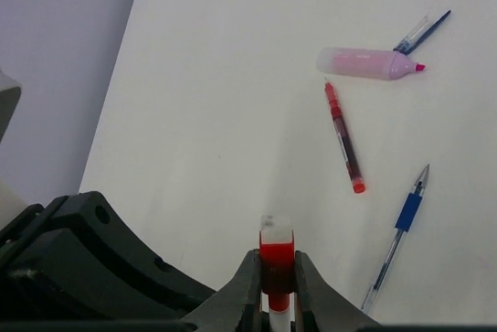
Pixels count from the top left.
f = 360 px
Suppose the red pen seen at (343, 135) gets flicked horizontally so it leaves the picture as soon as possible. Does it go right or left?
Right
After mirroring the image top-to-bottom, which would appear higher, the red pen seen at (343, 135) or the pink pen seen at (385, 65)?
The red pen
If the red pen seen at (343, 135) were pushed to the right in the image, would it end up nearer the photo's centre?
No
